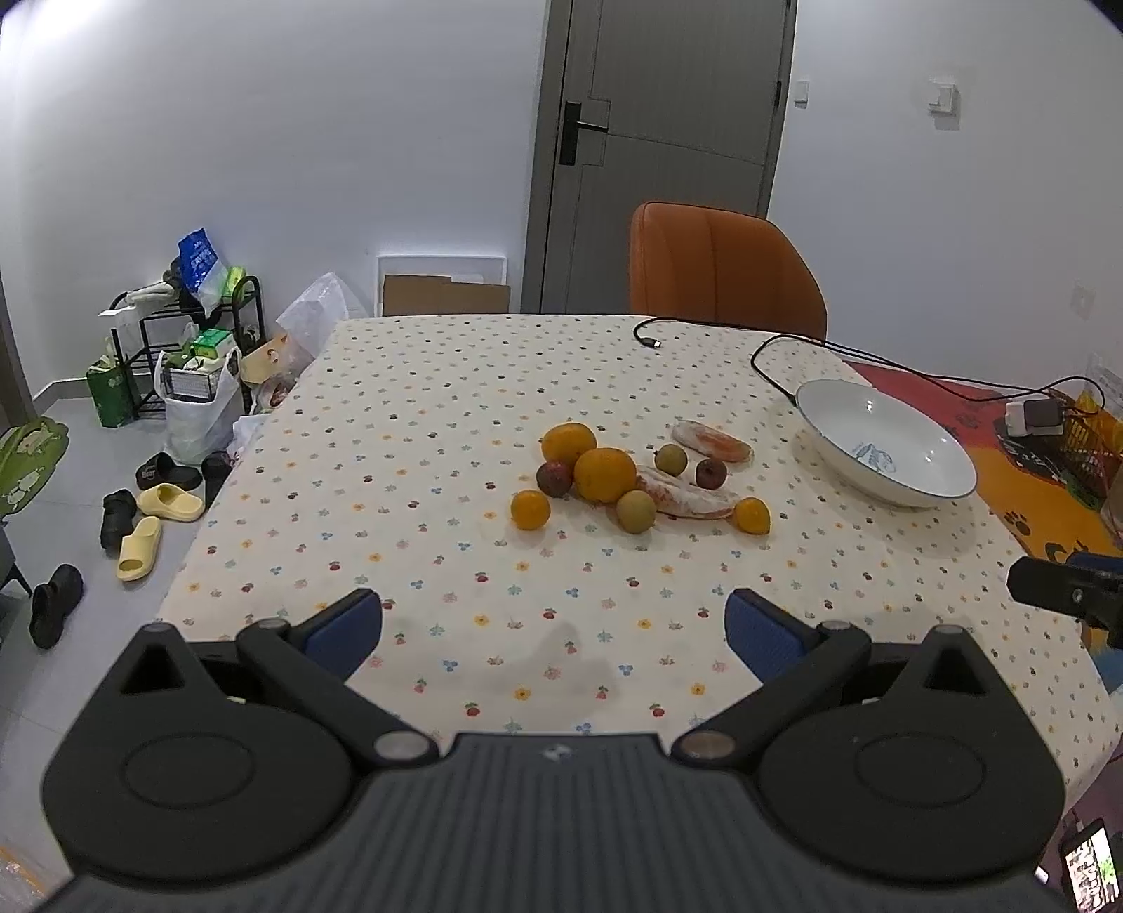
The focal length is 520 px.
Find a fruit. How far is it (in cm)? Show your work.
Pixel: (627, 482)
Edges: (573, 475), (636, 475)
Size in pixels = 636 - 573 = 63 px
Real size ≈ 4.1 cm
Distance from the camera = focal length · real size / size in pixels = 520 · 4.1 / 63 = 33.8 cm
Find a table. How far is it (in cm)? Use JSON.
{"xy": [422, 436], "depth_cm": 39.9}
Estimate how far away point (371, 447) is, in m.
0.379
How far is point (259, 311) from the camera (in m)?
1.618
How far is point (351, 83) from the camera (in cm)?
124.6
